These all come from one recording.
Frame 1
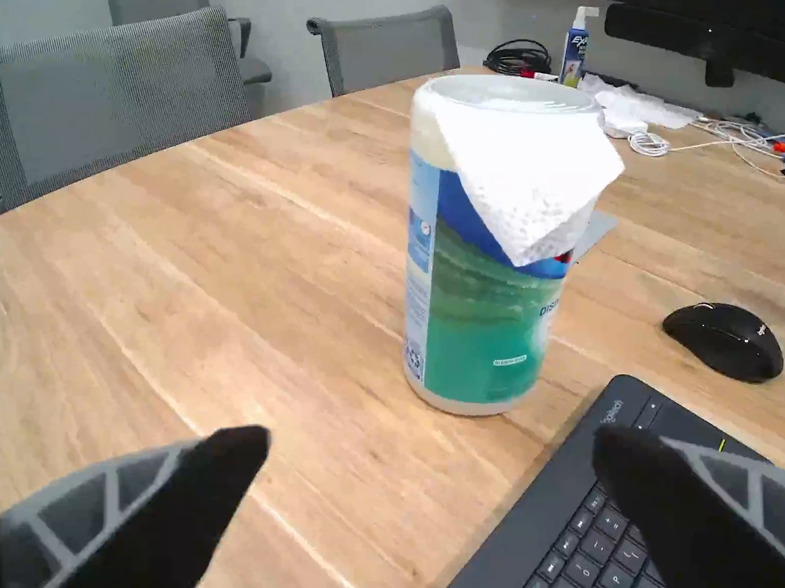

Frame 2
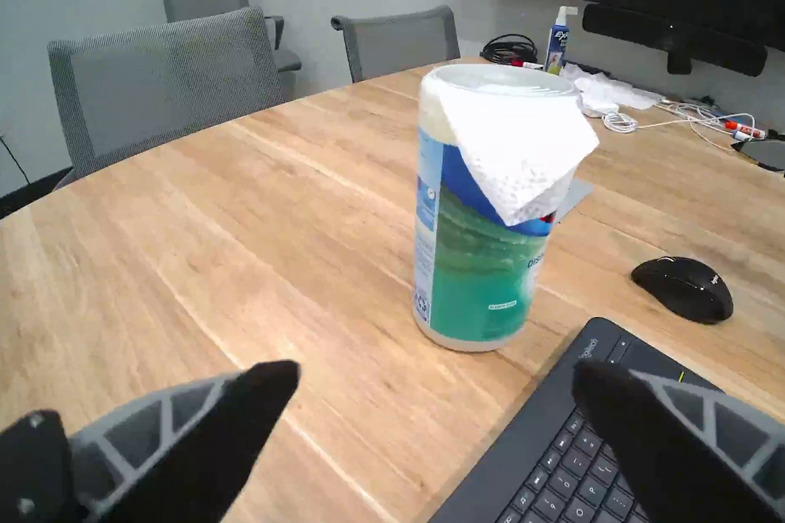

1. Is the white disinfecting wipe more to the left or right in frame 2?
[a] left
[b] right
[b]
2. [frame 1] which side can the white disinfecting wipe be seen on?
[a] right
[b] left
[a]
